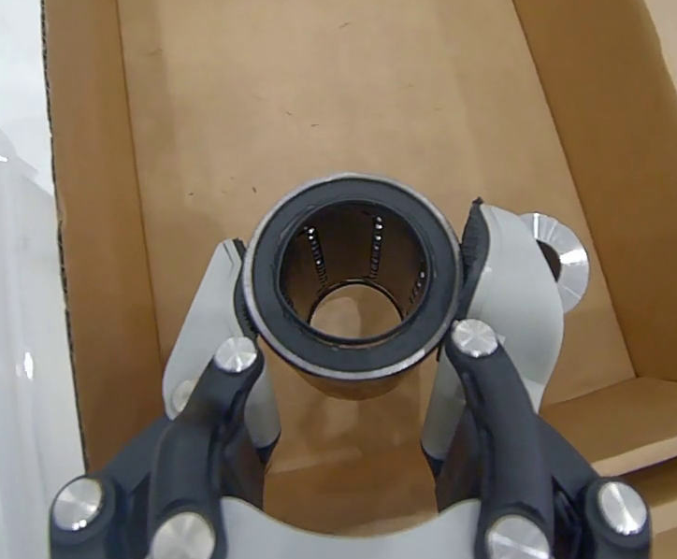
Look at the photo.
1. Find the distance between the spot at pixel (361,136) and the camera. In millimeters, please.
roughly 209 mm
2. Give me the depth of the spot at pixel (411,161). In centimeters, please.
roughly 20.8 cm
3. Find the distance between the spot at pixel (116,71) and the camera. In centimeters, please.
roughly 19.9 cm
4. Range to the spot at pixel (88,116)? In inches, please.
roughly 6.5 in
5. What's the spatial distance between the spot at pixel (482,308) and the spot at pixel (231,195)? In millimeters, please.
roughly 141 mm
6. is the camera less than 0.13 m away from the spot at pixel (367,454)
no
